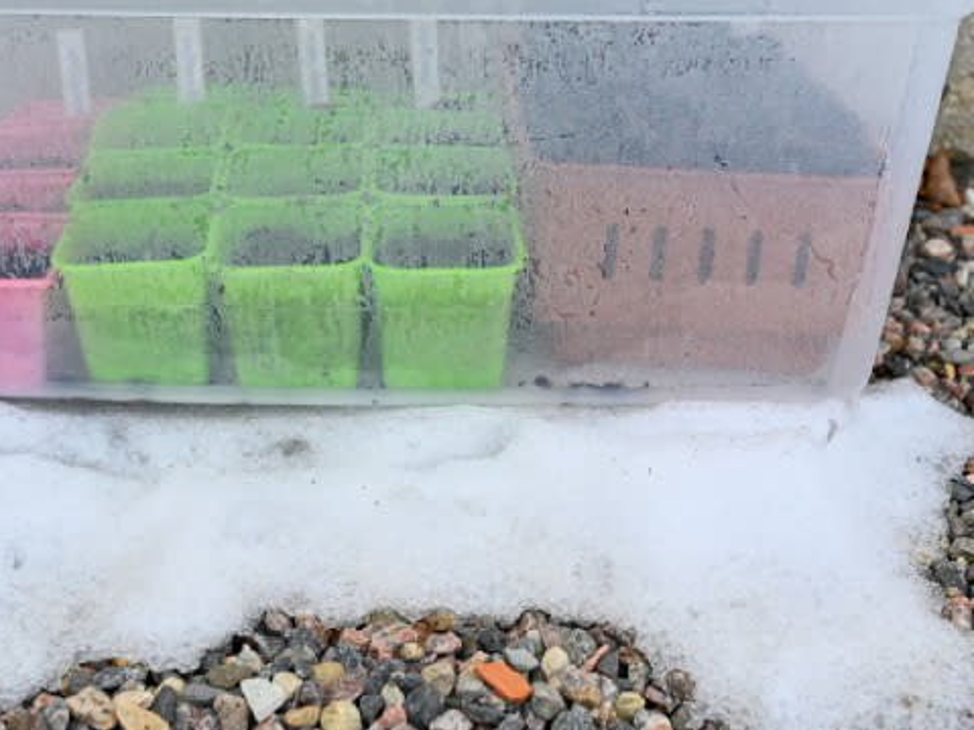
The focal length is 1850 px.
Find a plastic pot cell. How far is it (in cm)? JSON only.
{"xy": [293, 291], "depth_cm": 91.0}
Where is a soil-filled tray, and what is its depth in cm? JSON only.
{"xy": [690, 196], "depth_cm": 89.5}
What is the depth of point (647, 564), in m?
0.852
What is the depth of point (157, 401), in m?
0.950
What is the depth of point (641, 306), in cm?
92.4
